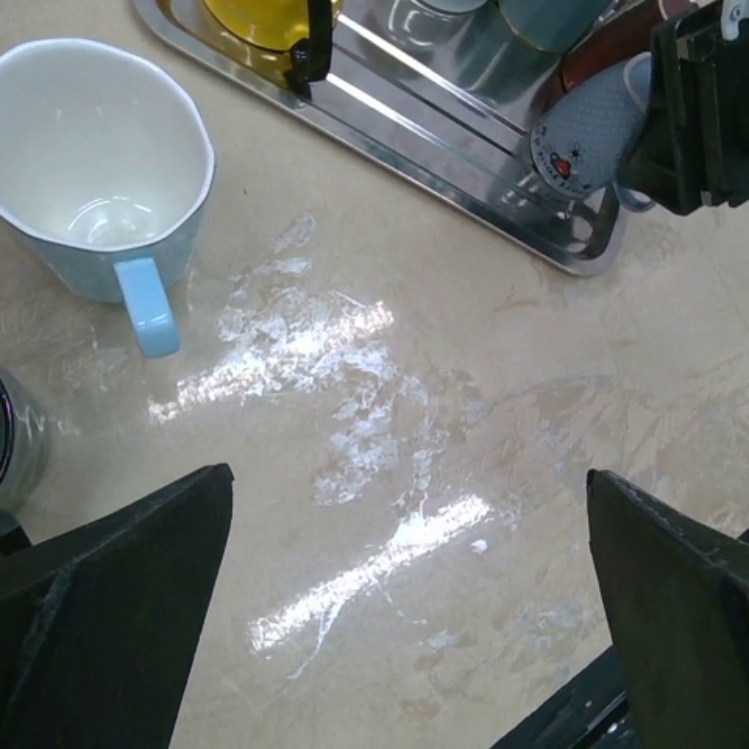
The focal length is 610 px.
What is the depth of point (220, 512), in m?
0.140
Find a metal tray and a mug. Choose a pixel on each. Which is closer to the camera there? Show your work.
Metal tray: pixel (433, 92), depth ≈ 41.1 cm
Mug: pixel (81, 141), depth ≈ 26.3 cm
Compare the depths: 26.3 < 41.1
Closer: mug
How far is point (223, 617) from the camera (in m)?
0.315
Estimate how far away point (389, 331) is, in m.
0.375
